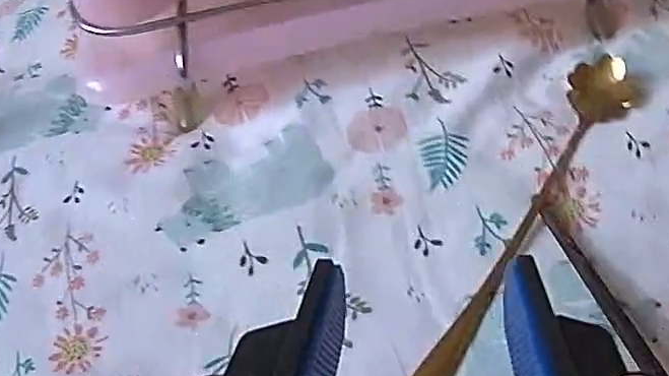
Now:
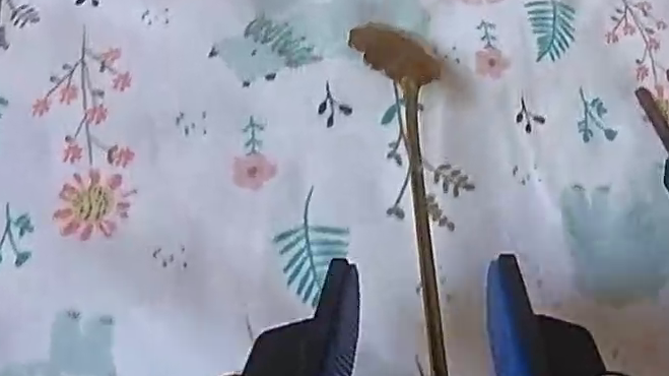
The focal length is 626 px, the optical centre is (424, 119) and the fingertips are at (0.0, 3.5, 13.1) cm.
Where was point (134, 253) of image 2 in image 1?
out of view
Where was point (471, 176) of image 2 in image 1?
[369, 301]
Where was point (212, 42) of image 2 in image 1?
[157, 220]
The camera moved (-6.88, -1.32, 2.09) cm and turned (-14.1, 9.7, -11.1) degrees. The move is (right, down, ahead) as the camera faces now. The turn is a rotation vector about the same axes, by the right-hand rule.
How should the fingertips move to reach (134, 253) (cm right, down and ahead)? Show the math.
In image 1: out of view, so can't triangulate
Depth ≈ 13.6 cm
Right of the camera ≈ -7.0 cm
Down from the camera ≈ 3.2 cm
Offset = (right, down, depth) − fingertips = (-7.0, 3.2, 13.6) − (0.0, 3.5, 13.1) = (-7.0, -0.3, 0.5) cm
Would the fingertips close on that exact spot? no
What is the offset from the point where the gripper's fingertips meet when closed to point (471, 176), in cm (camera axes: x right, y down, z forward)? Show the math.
In image 1: (369, 301)
Lens distortion: small
Corrected for the turn = (369, 301) rotated by (14.1, -9.7, 11.1) degrees = (244, 122)
Disparity in x = 244 − 471 = -227 px
Pixels from centre = 244 − 424 = -180 px
Depth = (focal length × move right − pixels from centre × move ahead) / disparity = (626 × (-6.88) − (-180) × 2.09) / (-227) = (-4306.88 − (-376.2)) / (-227) = -3930.68 / (-227) = 17.3 cm
Right of the camera = (x − centre x) × depth / focal length = (471 − 424) × 17.3 / 626 = 1.3 cm
Down from the camera = (y − centre y) × depth / focal length = (176 − 119) × 17.3 / 626 = 1.6 cm
Offset = (right, down, depth) − fingertips = (1.3, 1.6, 17.3) − (0.0, 3.5, 13.1) = (1.3, -1.9, 4.2) cm
Would the fingertips close on that exact spot? no
